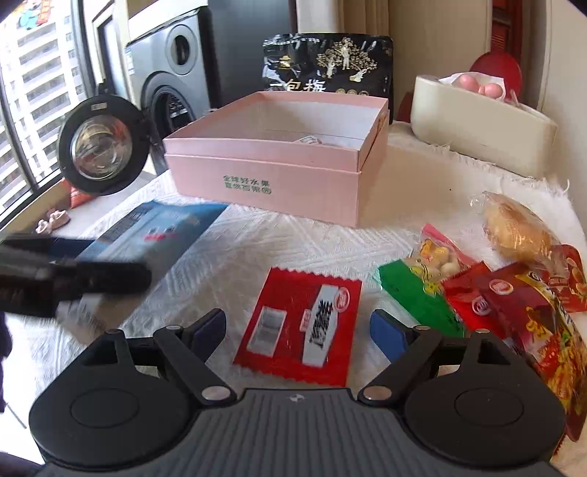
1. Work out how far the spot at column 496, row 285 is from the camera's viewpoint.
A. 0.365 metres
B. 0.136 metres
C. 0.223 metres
B. 0.136 metres
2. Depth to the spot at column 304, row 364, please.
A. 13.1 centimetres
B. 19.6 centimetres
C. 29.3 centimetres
A. 13.1 centimetres
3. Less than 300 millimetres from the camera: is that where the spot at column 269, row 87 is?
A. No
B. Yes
A. No
